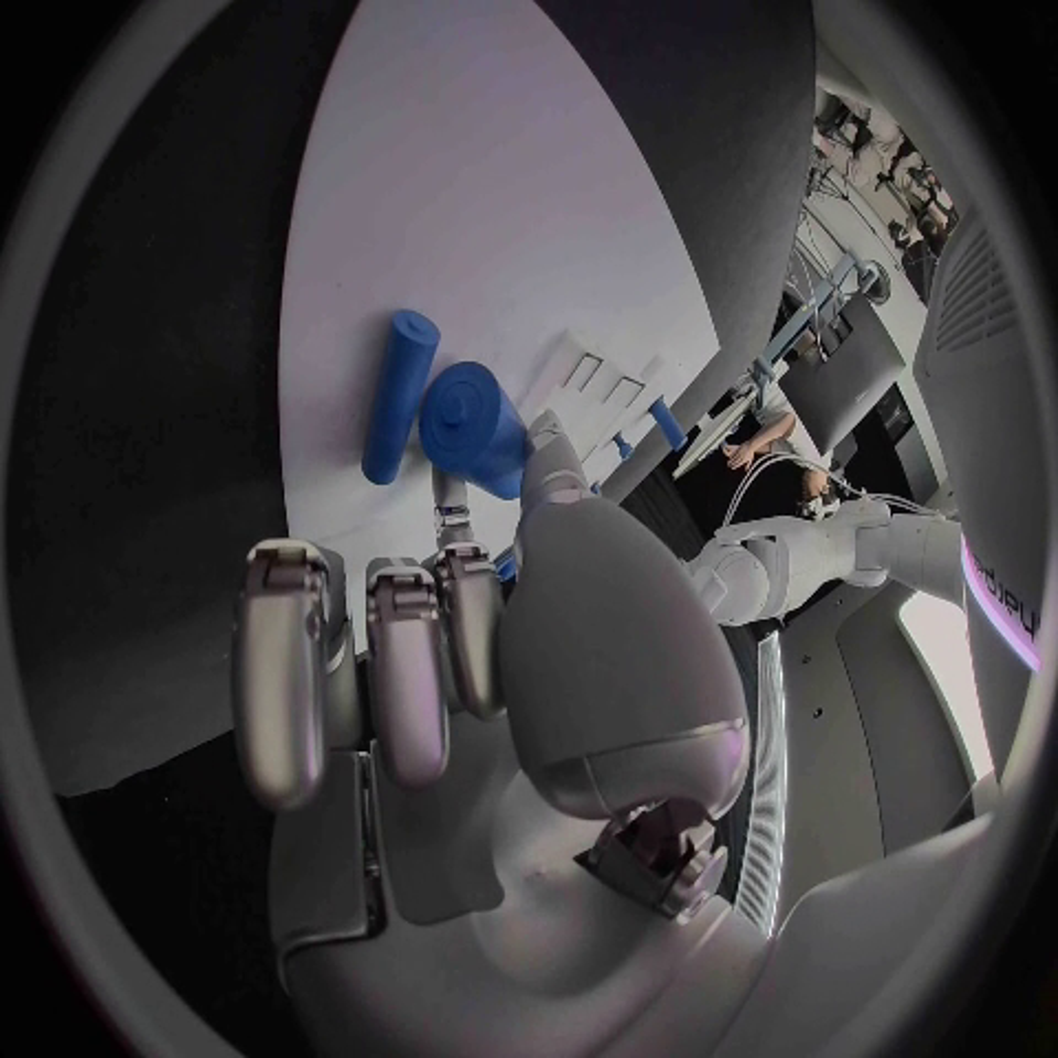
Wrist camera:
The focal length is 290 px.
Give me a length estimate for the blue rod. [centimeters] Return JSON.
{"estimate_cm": 4.9}

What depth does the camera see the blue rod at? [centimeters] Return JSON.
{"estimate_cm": 7.5}

